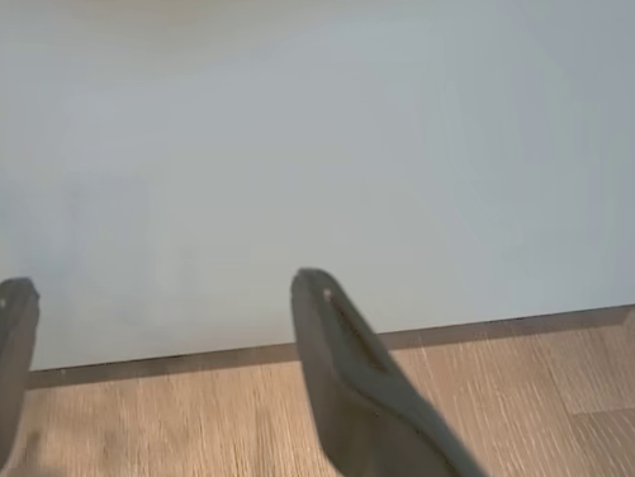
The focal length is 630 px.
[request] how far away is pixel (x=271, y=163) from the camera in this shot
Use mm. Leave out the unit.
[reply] 228
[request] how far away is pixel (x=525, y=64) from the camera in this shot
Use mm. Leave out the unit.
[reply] 223
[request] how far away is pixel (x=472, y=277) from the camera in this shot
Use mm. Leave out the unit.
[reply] 370
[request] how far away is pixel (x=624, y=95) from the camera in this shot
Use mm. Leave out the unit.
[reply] 258
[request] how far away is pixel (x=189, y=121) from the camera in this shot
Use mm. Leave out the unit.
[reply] 195
